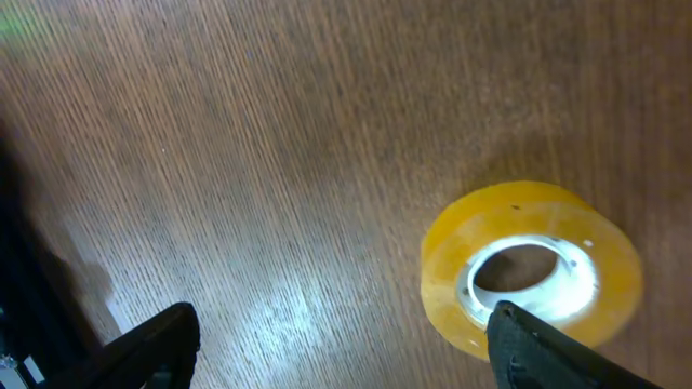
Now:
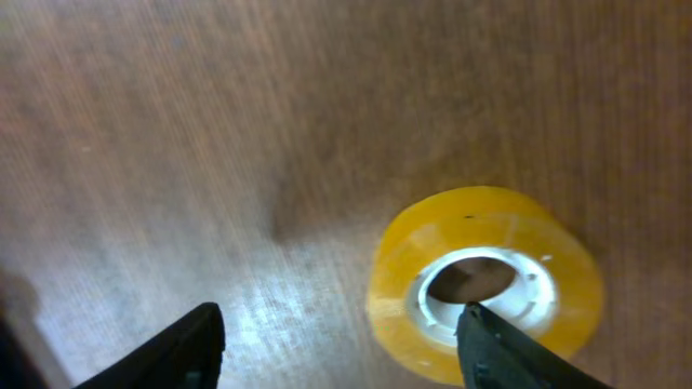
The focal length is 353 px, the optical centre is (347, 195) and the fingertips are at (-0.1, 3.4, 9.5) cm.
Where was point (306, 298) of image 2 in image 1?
[359, 287]
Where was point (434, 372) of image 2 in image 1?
[481, 351]
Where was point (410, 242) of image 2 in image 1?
[458, 233]
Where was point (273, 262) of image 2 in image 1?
[330, 253]
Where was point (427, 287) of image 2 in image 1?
[474, 274]
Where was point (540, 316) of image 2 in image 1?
[581, 298]
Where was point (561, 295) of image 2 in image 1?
[602, 278]
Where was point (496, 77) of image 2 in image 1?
[545, 85]
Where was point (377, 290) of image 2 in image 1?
[431, 277]
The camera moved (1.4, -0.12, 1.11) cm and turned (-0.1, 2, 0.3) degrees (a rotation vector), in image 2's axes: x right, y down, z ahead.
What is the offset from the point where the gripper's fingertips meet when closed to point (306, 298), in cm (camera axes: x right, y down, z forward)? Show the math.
In image 1: (359, 287)
Lens distortion: small
With the camera's turn undone = (359, 287) rotated by (0.1, -2, -0.3) degrees = (347, 286)
Shift in x = 347 − 306 = 41 px
Pixels from centre = 347 − 347 = 0 px
Depth = (focal length × move right − pixels from centre × move ahead) ÷ shift = (353 × 1.4 − 0 × 1.11) ÷ 41 = (494.2 − 0) ÷ 41 = 494.2 ÷ 41 = 12.1 cm
Right of the camera = (x − centre x) × depth ÷ focal length = (306 − 347) × 12.1 ÷ 353 = -1.4 cm
Down from the camera = (y − centre y) × depth ÷ focal length = (298 − 195) × 12.1 ÷ 353 = 3.5 cm
From the fingertips = (right, down, depth) − fingertips = (-1.4, 3.5, 12.1) − (-0.1, 3.4, 9.5) = (-1.3, 0.1, 2.6) cm
Would the fingertips close on that exact spot? no
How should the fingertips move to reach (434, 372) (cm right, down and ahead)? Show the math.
In image 1: (481, 351)
Lens distortion: small
With the camera's turn undone = (481, 351) rotated by (0.1, -2, -0.3) degrees = (468, 348)
Shift in x = 468 − 434 = 34 px
Pixels from centre = 468 − 347 = 121 px
Depth = (focal length × move right − pixels from centre × move ahead) ÷ shift = (353 × 1.4 − 121 × 1.11) ÷ 34 = (494.2 − 134.31) ÷ 34 = 359.89 ÷ 34 = 10.6 cm
Right of the camera = (x − centre x) × depth ÷ focal length = (434 − 347) × 10.6 ÷ 353 = 2.6 cm
Down from the camera = (y − centre y) × depth ÷ focal length = (372 − 195) × 10.6 ÷ 353 = 5.3 cm
From the fingertips = (right, down, depth) − fingertips = (2.6, 5.3, 10.6) − (-0.1, 3.4, 9.5) = (2.7, 1.9, 1.1) cm
Would the fingertips close on that exact spot? no
